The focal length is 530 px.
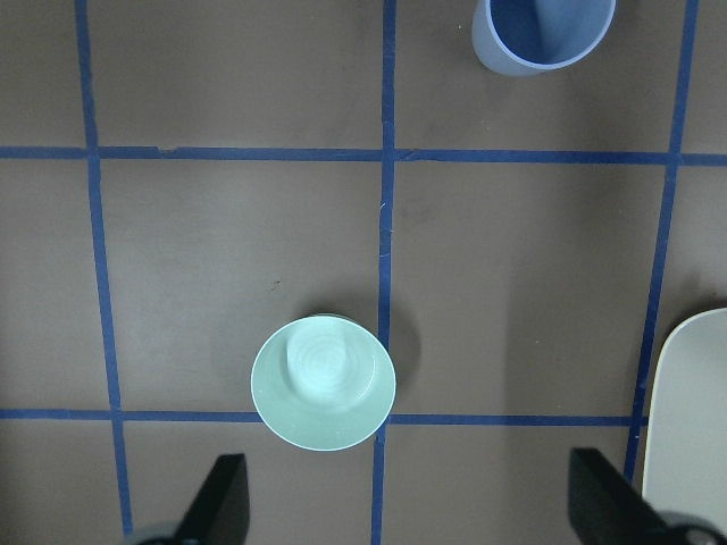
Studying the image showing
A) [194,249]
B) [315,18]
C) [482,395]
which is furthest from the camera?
[482,395]

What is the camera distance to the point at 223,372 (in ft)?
1.578

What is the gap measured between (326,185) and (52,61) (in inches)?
9.45

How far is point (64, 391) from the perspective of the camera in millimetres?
485

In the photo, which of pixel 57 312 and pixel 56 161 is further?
pixel 57 312

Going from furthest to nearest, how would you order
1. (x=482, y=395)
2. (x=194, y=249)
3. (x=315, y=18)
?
1. (x=482, y=395)
2. (x=194, y=249)
3. (x=315, y=18)

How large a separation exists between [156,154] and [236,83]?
0.090m

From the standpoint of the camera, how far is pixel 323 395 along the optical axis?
1.586ft

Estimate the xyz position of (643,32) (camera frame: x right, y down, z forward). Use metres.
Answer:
(0.220, -0.190, 0.416)

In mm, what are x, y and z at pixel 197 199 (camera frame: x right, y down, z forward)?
(-142, -62, 446)

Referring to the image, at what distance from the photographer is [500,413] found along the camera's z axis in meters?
0.489

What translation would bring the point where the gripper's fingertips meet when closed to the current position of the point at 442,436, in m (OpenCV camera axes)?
(0.060, 0.096, 0.334)

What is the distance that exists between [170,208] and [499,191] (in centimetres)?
27.8

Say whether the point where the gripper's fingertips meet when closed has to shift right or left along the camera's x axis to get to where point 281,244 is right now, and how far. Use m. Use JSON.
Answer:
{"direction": "left", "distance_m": 0.085}

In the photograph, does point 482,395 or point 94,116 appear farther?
point 482,395

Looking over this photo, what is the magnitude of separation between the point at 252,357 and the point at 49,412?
0.200 m

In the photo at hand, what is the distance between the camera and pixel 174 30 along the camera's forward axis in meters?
0.417

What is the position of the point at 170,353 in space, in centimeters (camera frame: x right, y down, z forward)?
(-17.6, 7.3, 47.7)

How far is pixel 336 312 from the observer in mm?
468

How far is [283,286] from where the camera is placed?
0.463 meters

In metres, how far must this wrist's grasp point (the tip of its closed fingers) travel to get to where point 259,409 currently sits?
0.299

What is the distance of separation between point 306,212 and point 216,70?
133mm

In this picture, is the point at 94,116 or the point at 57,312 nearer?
the point at 94,116

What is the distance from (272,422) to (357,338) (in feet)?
0.332

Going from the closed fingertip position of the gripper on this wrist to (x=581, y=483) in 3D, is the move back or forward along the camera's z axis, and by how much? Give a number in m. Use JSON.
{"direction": "back", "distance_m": 0.023}

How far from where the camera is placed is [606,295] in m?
0.464

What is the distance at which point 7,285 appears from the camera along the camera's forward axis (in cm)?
46.3
